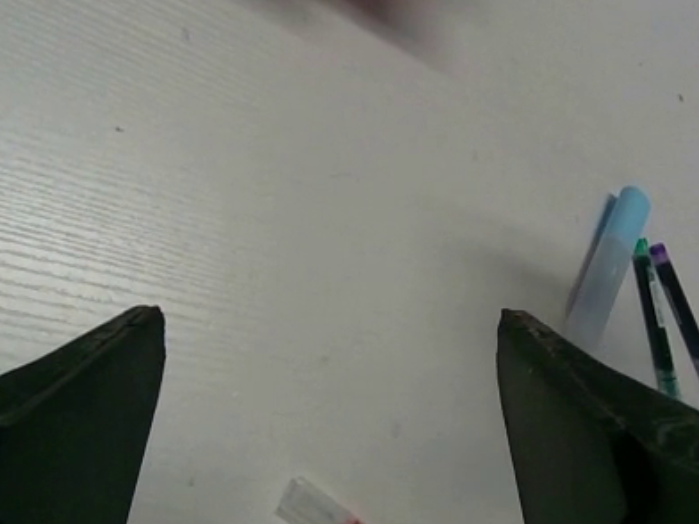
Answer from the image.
Estimate how far from the lens the point at column 544, row 207 is. Use millimeters. A rough figure will do.

about 406 mm

What's the camera's distance to the point at column 646, row 416? Use millimeters. A rough figure will do.

about 88 mm

Estimate how far from the lens the point at column 245, row 20 is. Use millimeters. A rough figure will do.

about 302 mm

Report the point-to-point distance between the point at column 646, row 416 and the point at column 252, row 73. Use millimeters. A rough figure will do.

about 247 mm

